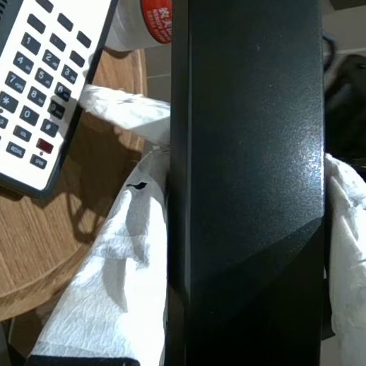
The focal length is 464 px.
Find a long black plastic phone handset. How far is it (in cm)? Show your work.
Pixel: (246, 140)
Edge pixels: (170, 179), (322, 170)
Span in the image = sqrt((322 - 170)**2 + (179 - 170)**2) = 152 px
Physical span ~ 3.3 cm
Depth = focal length * physical span / span in the image = 464 * 3.3 / 152 = 10.1 cm
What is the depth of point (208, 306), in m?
0.094
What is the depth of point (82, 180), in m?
0.438
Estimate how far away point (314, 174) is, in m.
0.099
